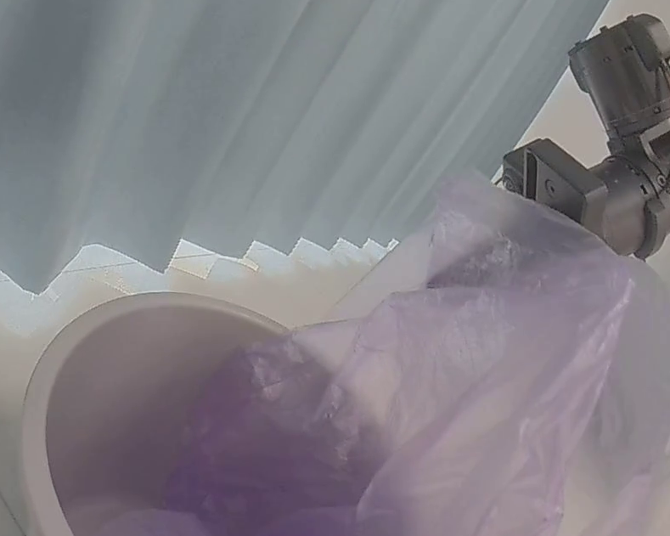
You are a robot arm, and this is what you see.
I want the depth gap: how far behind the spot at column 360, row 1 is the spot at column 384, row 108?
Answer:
25.7cm
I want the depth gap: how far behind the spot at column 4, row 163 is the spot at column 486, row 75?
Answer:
81.0cm
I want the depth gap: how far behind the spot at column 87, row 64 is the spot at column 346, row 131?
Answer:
51.7cm
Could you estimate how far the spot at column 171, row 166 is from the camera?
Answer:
57.6cm
